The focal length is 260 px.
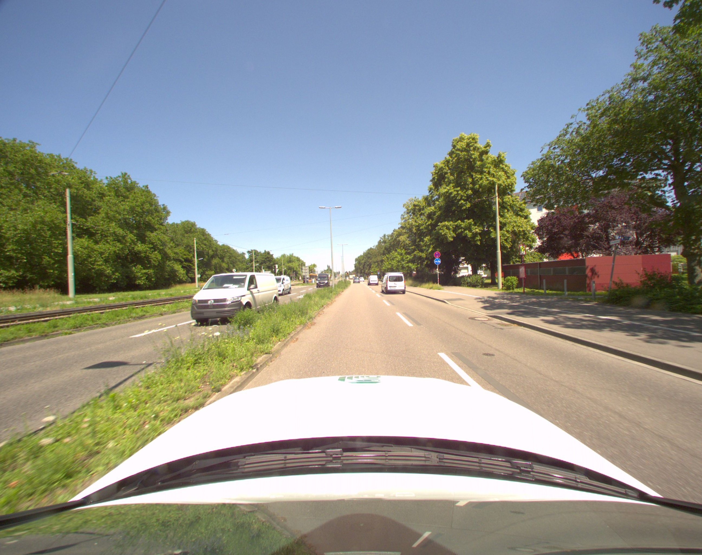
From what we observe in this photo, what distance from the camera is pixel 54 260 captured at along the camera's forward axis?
32.5 metres

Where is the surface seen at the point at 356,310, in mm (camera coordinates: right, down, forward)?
(33, 1539, 12007)

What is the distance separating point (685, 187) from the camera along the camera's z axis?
10.4m

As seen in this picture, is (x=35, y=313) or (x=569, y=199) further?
(x=35, y=313)

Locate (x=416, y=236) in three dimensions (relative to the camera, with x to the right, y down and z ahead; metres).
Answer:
(10.63, -6.85, 46.21)

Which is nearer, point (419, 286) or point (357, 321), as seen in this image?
point (357, 321)

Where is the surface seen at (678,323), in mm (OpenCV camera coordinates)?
(8042, 1185, 6560)

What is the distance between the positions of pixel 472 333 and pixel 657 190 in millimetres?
10159

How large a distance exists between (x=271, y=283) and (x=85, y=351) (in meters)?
7.28

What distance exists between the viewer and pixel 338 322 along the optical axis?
341 inches

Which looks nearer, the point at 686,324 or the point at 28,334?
the point at 686,324

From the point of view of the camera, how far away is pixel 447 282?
3414 cm

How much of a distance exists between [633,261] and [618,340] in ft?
53.9

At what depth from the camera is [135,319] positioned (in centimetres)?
1200

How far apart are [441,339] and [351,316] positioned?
4.45m

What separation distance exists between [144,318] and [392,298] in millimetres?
13607

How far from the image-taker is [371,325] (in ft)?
26.5

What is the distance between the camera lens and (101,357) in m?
5.67

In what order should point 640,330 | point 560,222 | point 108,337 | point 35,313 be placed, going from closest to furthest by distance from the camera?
point 640,330 → point 108,337 → point 35,313 → point 560,222

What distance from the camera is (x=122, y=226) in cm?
4565

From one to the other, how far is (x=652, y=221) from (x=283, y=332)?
15632mm

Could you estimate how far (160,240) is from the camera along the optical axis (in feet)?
178

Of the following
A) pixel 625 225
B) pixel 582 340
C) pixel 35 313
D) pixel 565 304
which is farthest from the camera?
pixel 625 225
